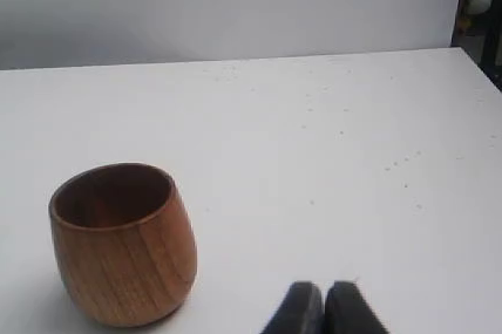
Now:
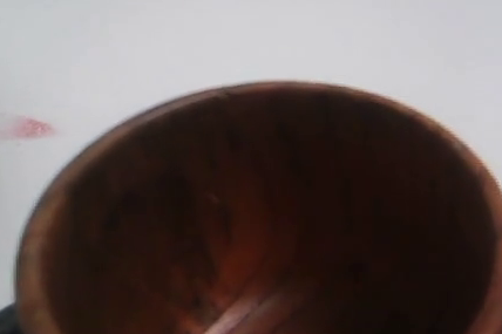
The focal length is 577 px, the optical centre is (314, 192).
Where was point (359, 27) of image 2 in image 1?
[131, 139]
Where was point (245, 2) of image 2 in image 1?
[60, 138]
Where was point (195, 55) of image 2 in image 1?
[40, 172]
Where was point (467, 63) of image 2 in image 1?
[190, 147]
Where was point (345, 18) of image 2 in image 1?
[122, 136]
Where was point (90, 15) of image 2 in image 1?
out of view
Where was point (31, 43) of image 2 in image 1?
out of view
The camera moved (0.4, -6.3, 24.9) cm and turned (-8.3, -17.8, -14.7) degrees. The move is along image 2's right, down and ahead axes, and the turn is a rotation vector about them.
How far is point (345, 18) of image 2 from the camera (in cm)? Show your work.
In image 1: (122, 136)
Lens distortion: small
With the camera's turn undone = (122, 136) rotated by (8.3, 17.8, 14.7) degrees = (334, 31)
Parallax in y = 31 − 18 = 13 px
Pixels from centre = 31 − 192 = -161 px
Depth = (focal length × move down − pixels from centre × move ahead) ÷ parallax = (577 × (-6.3) − (-161) × 24.9) ÷ 13 = (-3635.1 − (-4008.9)) ÷ 13 = 373.8 ÷ 13 = 28.8 cm
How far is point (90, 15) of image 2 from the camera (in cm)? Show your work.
In image 1: out of view, so can't triangulate
Depth by eye ≈ 29.2 cm
